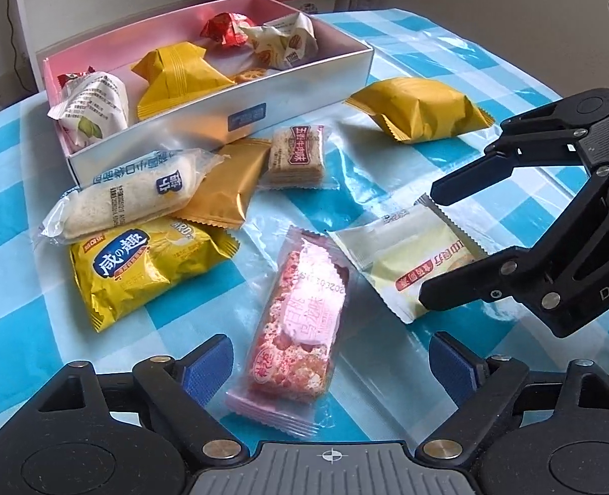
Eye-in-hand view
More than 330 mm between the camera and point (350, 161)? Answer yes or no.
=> no
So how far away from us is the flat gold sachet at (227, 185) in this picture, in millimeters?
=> 213 mm from the camera.
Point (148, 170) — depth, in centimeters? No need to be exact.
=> About 19 cm from the camera.
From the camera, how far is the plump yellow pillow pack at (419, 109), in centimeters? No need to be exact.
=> 24 cm.
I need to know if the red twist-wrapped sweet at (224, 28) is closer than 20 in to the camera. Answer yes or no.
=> yes
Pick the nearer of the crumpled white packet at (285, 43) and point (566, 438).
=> The nearer one is point (566, 438).
